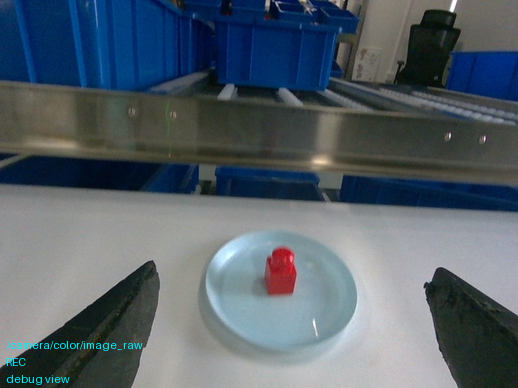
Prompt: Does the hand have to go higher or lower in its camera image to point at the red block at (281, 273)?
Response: down

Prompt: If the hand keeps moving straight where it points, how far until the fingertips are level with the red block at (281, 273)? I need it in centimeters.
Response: 20.7 centimetres

